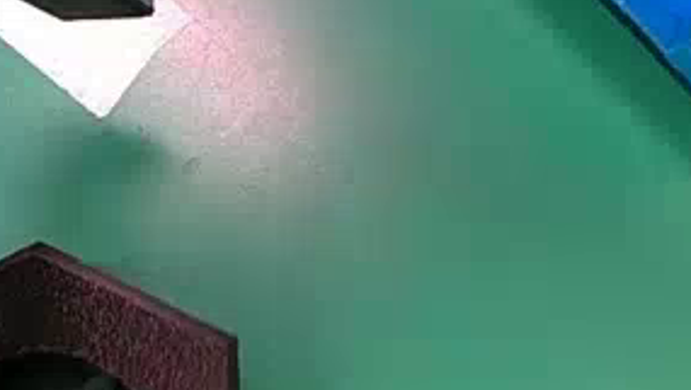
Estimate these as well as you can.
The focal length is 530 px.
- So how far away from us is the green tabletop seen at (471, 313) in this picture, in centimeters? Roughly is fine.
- Roughly 19 cm.
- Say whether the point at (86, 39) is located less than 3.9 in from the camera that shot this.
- no
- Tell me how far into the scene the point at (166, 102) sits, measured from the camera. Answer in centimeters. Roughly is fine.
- The camera is 19 cm from the point at (166, 102).
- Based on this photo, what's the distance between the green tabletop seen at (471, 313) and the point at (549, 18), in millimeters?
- Best guess: 141 mm.
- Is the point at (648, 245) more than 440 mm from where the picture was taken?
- no
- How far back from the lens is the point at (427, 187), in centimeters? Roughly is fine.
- It's about 20 cm away.
